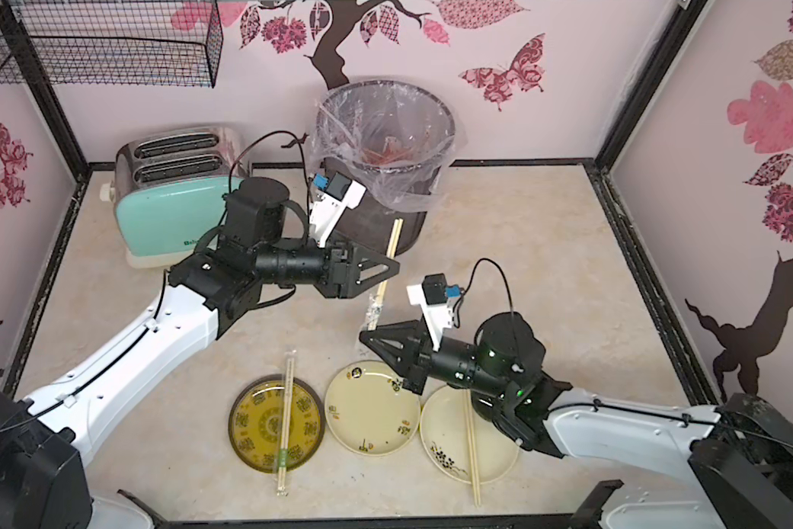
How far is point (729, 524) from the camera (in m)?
0.461
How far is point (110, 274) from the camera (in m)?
1.056
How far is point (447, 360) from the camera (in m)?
0.705
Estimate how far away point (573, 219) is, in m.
1.146
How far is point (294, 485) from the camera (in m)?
0.816
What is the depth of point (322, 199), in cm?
66.2
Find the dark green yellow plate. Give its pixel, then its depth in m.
(257, 412), 0.883 m
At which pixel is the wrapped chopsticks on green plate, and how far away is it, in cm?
(289, 389), 88.3 cm
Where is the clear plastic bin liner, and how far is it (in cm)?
(397, 137), 107.0 cm
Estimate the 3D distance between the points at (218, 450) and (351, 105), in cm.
61.9
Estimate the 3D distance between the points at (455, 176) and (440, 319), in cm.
59.4
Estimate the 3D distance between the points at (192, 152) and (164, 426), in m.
0.459
